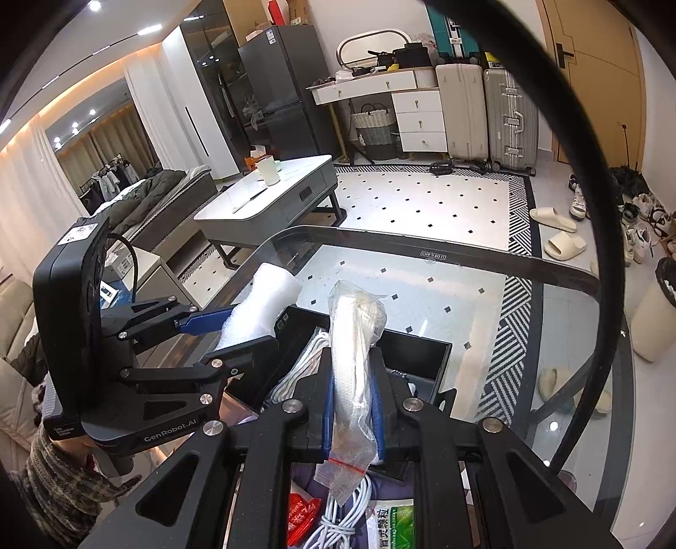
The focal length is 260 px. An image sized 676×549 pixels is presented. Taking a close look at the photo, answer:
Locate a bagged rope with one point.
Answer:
[357,350]

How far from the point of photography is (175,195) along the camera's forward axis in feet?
4.53

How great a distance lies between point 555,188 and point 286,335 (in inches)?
68.93

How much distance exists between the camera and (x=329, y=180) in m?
1.17

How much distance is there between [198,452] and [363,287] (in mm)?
925

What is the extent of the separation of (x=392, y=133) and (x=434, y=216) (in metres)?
0.98

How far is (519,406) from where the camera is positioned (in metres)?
0.53

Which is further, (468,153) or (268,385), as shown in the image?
(468,153)

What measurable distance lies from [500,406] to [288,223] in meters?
0.99

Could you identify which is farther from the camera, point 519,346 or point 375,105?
point 375,105

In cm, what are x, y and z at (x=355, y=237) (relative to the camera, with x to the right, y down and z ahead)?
(1.0, -10.2, 47.3)

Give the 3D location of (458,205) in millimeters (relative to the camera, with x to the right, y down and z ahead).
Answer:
(555, -450, 1207)

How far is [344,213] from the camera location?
1.37m

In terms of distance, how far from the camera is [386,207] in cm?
134.2

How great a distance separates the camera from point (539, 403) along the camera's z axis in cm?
51.3

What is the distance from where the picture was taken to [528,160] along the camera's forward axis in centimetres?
122.3

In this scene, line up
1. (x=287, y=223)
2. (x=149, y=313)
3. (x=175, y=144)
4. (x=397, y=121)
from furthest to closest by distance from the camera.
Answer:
(x=175, y=144), (x=397, y=121), (x=287, y=223), (x=149, y=313)

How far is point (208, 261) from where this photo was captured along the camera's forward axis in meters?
1.49
